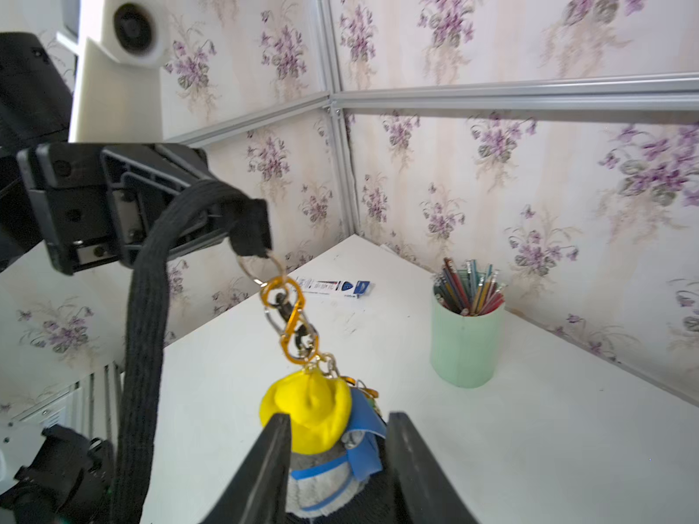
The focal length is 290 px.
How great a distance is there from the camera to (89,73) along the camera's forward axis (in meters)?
0.14

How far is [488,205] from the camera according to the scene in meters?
0.60

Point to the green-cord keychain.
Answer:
(288, 334)

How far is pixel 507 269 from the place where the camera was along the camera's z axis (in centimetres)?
62.0

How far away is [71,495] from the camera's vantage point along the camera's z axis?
0.38 metres

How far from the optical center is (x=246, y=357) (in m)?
0.62

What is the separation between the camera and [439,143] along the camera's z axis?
2.054 ft

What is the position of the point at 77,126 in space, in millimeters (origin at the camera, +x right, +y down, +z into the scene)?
(-144, -67, 147)

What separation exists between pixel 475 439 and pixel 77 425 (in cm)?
72.2

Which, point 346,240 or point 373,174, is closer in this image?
point 373,174

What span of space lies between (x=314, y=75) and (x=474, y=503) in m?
0.85

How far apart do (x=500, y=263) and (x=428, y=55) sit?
1.333 feet

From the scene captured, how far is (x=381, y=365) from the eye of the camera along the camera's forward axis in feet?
1.83

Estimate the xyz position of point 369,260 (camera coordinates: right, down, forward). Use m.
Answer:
(0.054, -0.004, 0.823)

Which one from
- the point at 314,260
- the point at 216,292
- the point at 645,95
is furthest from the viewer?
the point at 314,260

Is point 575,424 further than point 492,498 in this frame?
Yes

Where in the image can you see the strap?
[143,317]

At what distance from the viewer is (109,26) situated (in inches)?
5.26

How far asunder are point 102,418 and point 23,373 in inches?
7.77
